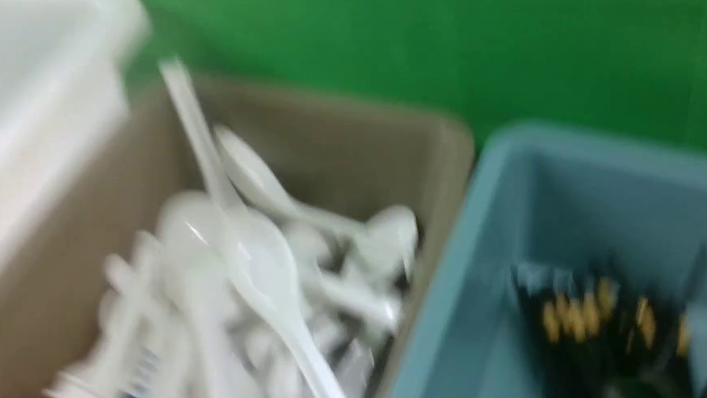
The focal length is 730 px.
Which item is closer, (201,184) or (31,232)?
(31,232)

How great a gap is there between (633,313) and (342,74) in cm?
24.8

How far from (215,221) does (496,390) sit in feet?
0.68

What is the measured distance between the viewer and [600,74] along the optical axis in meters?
0.43

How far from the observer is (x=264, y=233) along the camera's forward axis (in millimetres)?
458

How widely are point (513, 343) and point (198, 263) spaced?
207mm

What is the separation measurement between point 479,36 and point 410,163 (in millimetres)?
97

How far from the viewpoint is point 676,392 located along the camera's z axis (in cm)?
41.8

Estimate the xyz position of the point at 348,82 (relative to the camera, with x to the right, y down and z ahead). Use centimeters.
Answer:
(-0.3, -7.8, 49.9)

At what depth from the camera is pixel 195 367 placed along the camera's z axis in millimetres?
399

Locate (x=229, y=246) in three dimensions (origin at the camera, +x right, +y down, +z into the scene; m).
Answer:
(-0.075, 0.029, 0.452)

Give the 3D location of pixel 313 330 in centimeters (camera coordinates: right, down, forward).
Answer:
(-2.3, 7.6, 42.5)

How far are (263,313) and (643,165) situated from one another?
9.54 inches

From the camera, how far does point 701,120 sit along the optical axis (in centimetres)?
42.2

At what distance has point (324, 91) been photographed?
512mm

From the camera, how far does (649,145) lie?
445mm

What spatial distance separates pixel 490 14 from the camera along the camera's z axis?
42.9 cm

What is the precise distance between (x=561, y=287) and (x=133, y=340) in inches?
10.83

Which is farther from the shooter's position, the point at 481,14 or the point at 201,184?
the point at 201,184

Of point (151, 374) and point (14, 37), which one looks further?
point (14, 37)

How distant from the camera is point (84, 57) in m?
0.46
